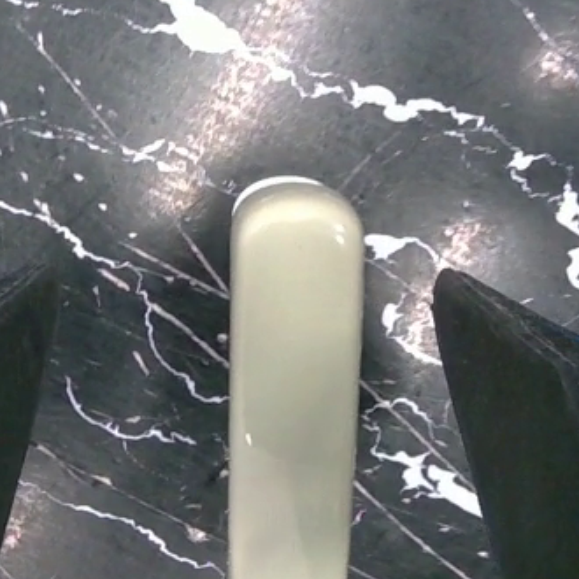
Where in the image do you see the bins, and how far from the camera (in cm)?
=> I can't tell, because I don't see any bins.
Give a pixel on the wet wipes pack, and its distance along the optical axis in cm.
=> I can't find the wet wipes pack in this picture.
